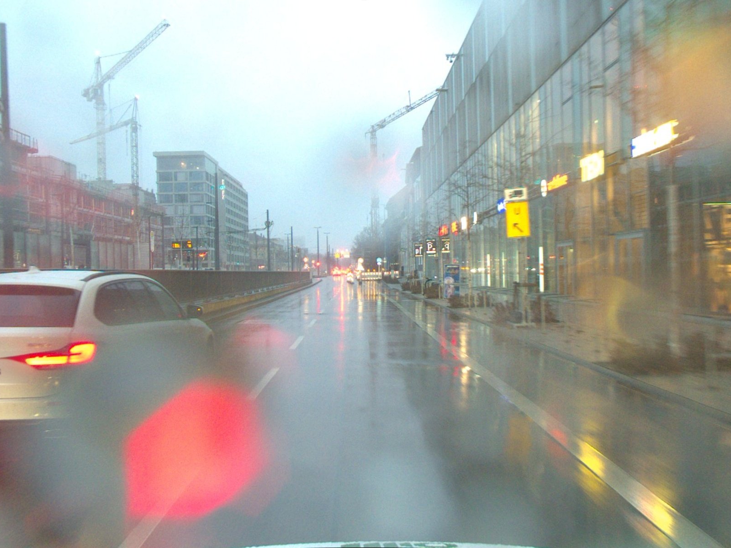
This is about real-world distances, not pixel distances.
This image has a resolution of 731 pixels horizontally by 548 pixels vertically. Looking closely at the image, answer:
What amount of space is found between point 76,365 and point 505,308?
17885mm

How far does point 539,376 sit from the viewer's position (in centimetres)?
1925

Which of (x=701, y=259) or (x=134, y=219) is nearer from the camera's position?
(x=701, y=259)

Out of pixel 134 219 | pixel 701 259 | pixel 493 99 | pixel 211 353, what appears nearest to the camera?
pixel 211 353

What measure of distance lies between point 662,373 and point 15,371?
8.88 m

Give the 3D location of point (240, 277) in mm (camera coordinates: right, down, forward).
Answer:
(-5289, 133, 31232)

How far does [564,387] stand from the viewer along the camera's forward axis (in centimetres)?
1915

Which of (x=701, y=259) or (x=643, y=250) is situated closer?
(x=701, y=259)

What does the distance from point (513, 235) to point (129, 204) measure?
2763cm

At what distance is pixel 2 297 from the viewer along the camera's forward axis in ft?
16.0

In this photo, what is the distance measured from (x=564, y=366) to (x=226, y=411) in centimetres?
1316

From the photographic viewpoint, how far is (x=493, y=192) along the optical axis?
772 inches

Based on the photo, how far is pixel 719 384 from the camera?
9353mm

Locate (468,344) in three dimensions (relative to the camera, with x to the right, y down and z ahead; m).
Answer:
(2.74, 1.78, 19.71)

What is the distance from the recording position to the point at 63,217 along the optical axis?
103 ft

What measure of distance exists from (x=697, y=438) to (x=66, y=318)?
542cm

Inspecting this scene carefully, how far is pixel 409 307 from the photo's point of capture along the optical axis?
1985cm

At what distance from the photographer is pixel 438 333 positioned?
64.9ft

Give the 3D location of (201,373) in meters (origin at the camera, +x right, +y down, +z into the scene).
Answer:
(-1.87, 1.09, 8.41)

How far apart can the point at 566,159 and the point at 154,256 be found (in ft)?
117

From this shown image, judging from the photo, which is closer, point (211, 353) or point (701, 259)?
point (211, 353)

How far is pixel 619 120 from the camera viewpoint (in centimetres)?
1871

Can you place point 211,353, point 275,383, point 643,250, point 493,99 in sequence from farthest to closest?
point 643,250, point 493,99, point 275,383, point 211,353
